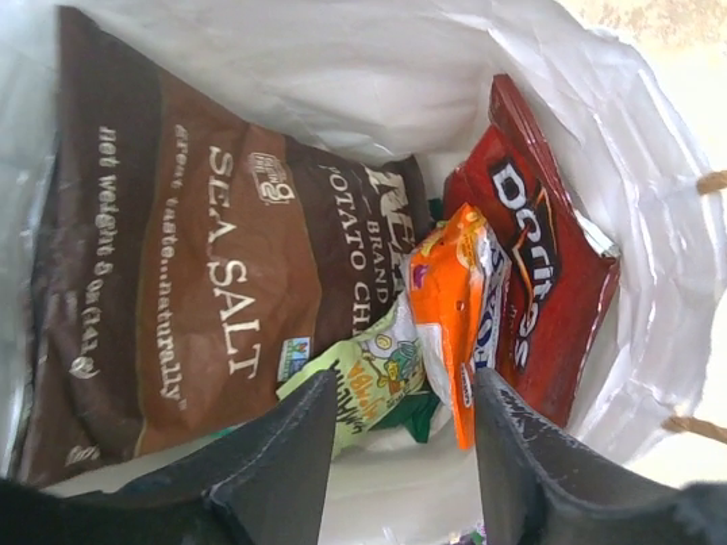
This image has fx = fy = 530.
- the orange pouch located at (450, 300) width (real): 5.0 centimeters
- the red pouch located at (543, 267) to the brown chip bag located at (197, 260) dist: 18.3 centimeters
- closer one (the brown chip bag, the green packet): the brown chip bag
- line length the green packet located at (357, 379) to the orange pouch located at (450, 300): 7.7 centimeters
- real length of the orange pouch located at (450, 300): 11.0 centimeters
